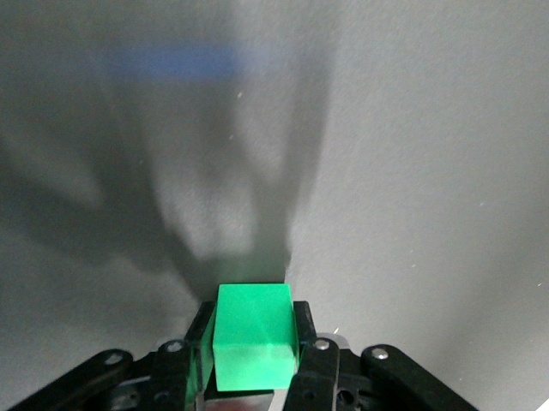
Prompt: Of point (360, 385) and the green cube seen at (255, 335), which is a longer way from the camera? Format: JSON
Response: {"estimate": "green cube seen at (255, 335)"}

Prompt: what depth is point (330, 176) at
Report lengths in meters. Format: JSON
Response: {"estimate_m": 0.143}

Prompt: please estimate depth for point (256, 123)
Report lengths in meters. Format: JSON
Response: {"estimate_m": 0.123}

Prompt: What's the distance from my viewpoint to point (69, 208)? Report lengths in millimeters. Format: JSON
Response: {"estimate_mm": 125}

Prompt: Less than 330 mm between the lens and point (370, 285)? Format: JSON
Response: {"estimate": true}

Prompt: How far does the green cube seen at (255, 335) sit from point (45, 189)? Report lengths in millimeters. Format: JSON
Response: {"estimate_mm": 96}

